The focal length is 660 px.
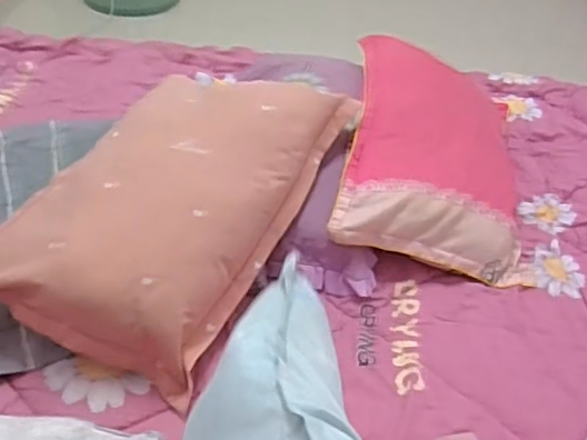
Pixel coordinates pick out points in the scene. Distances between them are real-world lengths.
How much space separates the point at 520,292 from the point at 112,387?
2.330 ft

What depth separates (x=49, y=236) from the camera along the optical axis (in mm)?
1024

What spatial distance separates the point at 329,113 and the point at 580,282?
55.8 cm

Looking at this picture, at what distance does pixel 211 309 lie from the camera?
3.414 feet

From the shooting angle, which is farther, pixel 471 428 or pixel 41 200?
pixel 41 200

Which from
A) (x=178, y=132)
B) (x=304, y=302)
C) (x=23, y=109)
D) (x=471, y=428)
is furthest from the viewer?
(x=23, y=109)

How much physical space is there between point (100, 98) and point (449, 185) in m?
0.820

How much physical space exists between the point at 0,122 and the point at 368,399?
3.370 ft

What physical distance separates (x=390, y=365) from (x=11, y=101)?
105.6 cm

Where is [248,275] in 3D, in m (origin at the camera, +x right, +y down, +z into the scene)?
(-0.069, 0.091, 1.090)

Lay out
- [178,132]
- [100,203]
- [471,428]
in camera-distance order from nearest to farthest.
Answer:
[471,428] → [100,203] → [178,132]

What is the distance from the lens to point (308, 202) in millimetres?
1206

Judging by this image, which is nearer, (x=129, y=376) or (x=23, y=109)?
(x=129, y=376)

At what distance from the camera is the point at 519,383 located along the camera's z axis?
3.207 ft

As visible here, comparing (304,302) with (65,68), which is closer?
(304,302)

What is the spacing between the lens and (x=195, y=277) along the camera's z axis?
98.9 cm

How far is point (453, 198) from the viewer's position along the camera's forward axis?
3.847 feet

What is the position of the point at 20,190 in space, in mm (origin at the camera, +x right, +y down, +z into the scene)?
(-487, -49, 1282)

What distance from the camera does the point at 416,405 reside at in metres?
0.973

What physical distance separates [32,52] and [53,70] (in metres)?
0.107

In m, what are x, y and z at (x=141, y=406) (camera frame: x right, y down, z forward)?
(-0.221, 0.278, 0.999)

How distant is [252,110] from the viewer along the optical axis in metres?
1.175

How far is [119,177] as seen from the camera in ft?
3.550
